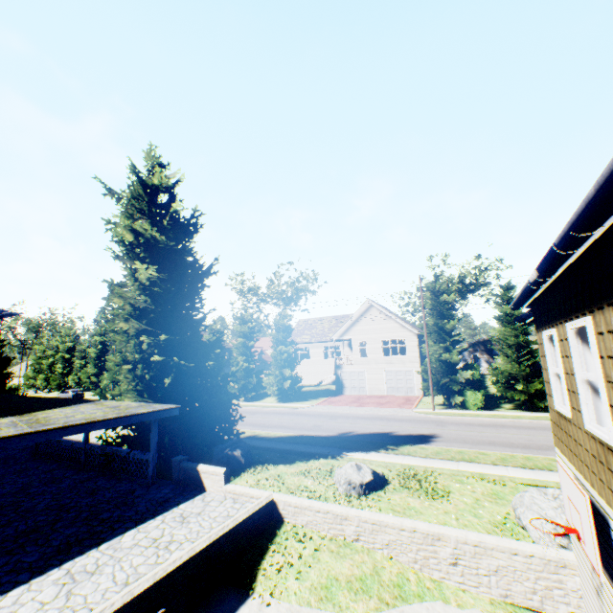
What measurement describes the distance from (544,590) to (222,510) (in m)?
8.49

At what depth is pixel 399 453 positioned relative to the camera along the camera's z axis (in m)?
14.8

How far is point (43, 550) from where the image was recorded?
8.05 m

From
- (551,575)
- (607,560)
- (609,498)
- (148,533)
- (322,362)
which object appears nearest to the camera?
(609,498)

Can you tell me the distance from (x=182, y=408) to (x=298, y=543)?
36.0 feet

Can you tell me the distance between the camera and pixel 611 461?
3934 mm

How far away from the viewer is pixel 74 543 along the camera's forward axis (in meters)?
8.30

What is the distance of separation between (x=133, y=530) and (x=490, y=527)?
10.4 metres

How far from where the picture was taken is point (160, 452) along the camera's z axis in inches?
530

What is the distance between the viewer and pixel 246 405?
3356cm

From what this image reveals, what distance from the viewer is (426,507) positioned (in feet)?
32.6

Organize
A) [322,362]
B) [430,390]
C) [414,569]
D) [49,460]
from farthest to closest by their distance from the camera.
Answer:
[322,362], [430,390], [49,460], [414,569]

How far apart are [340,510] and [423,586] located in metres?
2.54

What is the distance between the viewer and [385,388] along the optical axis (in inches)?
1384

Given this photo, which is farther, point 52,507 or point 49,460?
point 49,460

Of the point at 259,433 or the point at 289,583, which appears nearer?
the point at 289,583

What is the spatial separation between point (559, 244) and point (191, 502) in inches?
485

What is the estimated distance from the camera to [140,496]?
11.2 metres

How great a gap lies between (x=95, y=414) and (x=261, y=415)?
18260mm

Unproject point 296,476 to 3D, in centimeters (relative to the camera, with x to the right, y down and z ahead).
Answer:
(-41, 700, 1262)

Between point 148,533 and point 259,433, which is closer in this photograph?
point 148,533

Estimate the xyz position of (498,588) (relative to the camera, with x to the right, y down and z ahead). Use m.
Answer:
(4.42, 6.49, 7.05)

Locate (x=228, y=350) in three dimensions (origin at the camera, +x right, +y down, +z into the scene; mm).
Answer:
(-18640, 10406, 73188)
